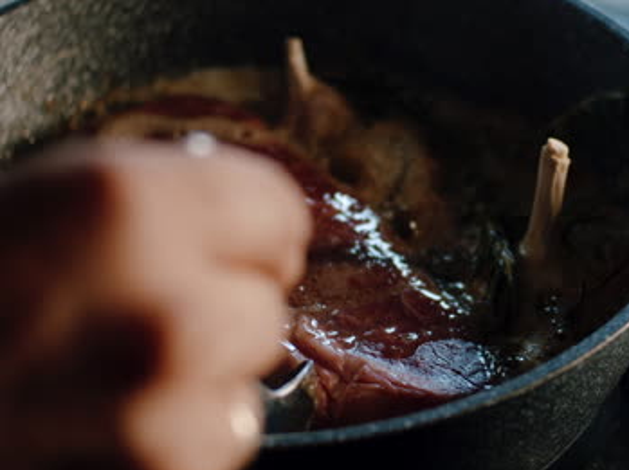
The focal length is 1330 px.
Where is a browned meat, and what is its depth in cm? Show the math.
Location: (346, 285)
Edges: (188, 98), (444, 400)
Size in the image = √((444 − 188)² + (400 − 98)²) = 396 px
Physical size ≈ 13.0 cm
Distance = focal length × physical size / size in the image = 1330 × 13.0 / 396 = 43.7 cm
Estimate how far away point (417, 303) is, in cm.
44.5
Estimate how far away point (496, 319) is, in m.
0.438
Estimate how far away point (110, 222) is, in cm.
26.0
